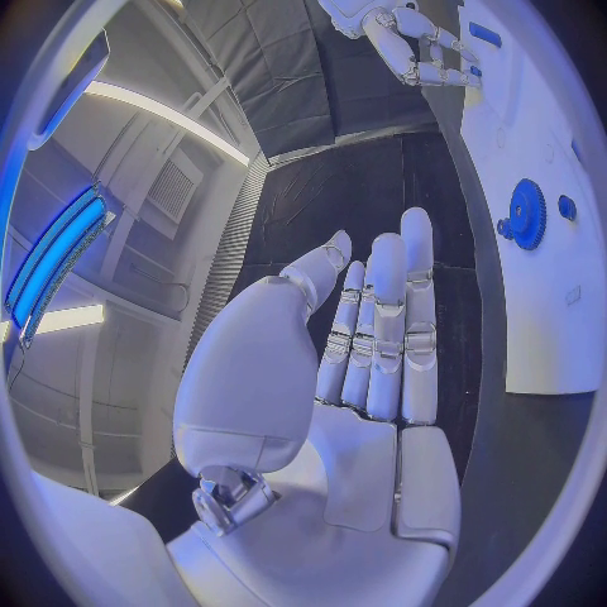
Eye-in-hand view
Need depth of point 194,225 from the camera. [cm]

Around 155 centimetres

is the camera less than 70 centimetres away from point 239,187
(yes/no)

No

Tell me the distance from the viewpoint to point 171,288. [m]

Around 1.48 metres

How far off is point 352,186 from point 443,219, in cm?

Around 52 centimetres

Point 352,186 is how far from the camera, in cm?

Around 89 centimetres

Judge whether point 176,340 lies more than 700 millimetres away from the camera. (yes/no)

Yes

